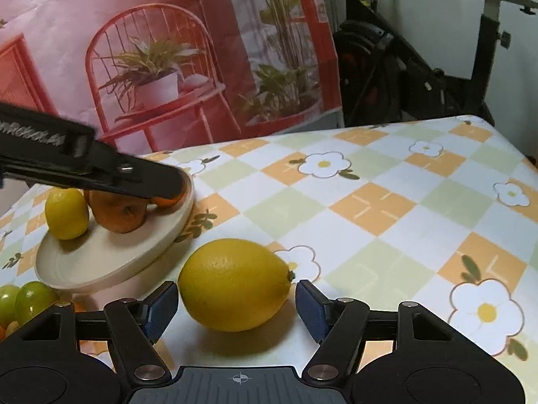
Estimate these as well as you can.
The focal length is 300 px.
Operator: Once the photo is flipped top to bottom, which side of the frame holds the beige plate @ 102,258, left or right?
Robot: Left.
Operator: After a top-bottom mirror of this image, would the part of the beige plate @ 102,258 sit in the left or right half?
Robot: Left.
